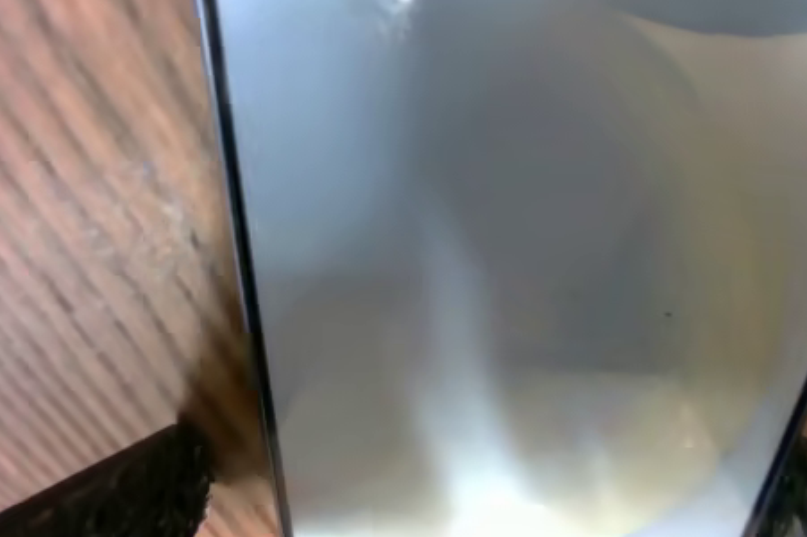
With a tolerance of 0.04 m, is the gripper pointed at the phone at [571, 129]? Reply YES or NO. NO
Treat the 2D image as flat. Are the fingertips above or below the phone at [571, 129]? below
